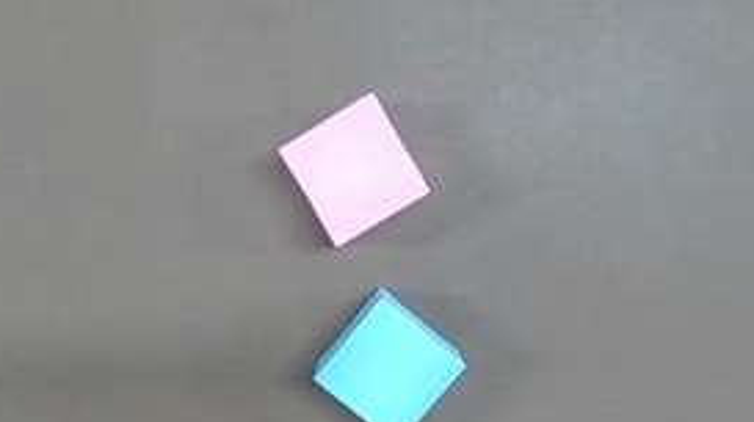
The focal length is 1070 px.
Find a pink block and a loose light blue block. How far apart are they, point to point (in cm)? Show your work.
Pink block: at (357, 169), depth ≈ 57.2 cm
Loose light blue block: at (388, 368), depth ≈ 58.9 cm
Offset in the image plane ≈ 10.8 cm
Depth offset = 58.9 - 57.2 = 1.7 cm
Total distance = √(offset in the image plane² + depth offset²) = √(10.8² + 1.7²) = 10.9 cm
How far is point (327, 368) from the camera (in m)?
0.590
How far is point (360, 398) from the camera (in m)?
0.591
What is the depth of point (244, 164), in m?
0.630
